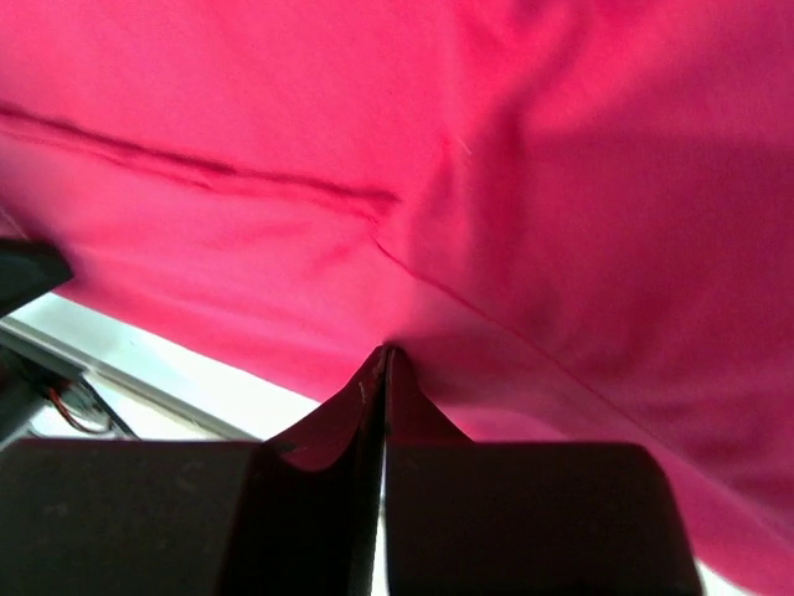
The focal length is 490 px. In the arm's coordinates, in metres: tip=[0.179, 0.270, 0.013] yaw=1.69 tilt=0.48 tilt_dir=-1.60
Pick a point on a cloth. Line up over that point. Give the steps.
Cloth: pixel (521, 185)
Going straight down, the gripper lands at: (388, 356)
Error right in the image ≈ 0.031 m
Error up in the image ≈ 0.070 m
Image right, in the arm's axes = (cos(yaw), sin(yaw)) = (cos(1.69), sin(1.69)) = (-0.119, 0.993)
Image up, in the arm's axes = (-sin(yaw), cos(yaw)) = (-0.993, -0.119)
Move = error right * image right + error up * image up = 0.031 * (-0.119, 0.993) + 0.070 * (-0.993, -0.119) = (-0.073, 0.022) m
Target = tip + move = (0.179, 0.270) + (-0.073, 0.022) = (0.106, 0.292) m
Distance to move = sqrt((-0.073)^2 + 0.022^2) = 0.076 m
Lined up to begin with (within 0.02 m)? 0.076 >= 0.02, so no
